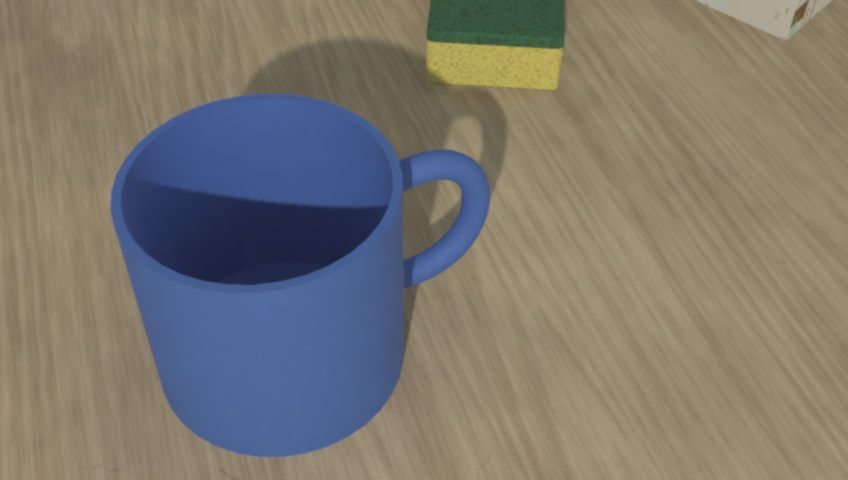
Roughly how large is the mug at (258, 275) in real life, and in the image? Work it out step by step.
Actual size ≈ 11.6 cm
Edge pixels: (179, 419), (349, 110)
Apparent size = sqrt((349 - 179)^2 + (419 - 110)^2) = 353 px
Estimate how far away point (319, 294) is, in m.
0.28
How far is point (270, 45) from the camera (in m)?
0.49
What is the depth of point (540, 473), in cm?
33.0
